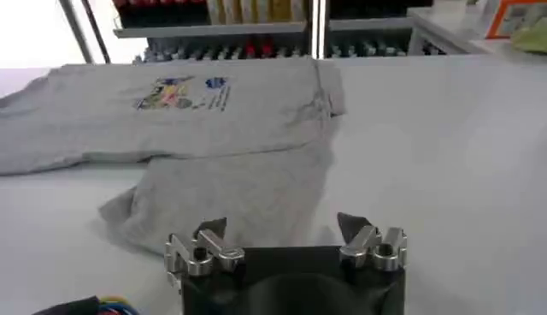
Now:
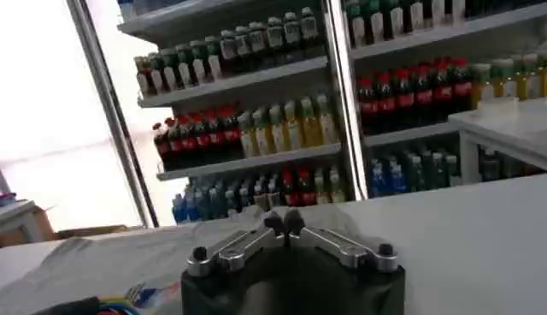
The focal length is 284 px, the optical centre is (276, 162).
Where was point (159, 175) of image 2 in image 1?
[116, 32]
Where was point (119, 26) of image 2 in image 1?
out of view
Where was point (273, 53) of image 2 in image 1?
out of view
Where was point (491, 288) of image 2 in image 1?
[376, 106]
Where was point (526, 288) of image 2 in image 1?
[395, 107]
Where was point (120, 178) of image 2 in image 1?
[65, 33]
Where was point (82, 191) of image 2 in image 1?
[17, 42]
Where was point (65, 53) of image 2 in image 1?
out of view
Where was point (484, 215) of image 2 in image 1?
[394, 74]
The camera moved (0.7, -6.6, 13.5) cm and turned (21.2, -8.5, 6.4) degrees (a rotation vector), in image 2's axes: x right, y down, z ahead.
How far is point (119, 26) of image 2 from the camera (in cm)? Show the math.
In image 1: out of view, so can't triangulate
Depth ~ 129.2 cm
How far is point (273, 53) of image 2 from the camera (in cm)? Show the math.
In image 1: out of view, so can't triangulate
Depth ~ 121.9 cm
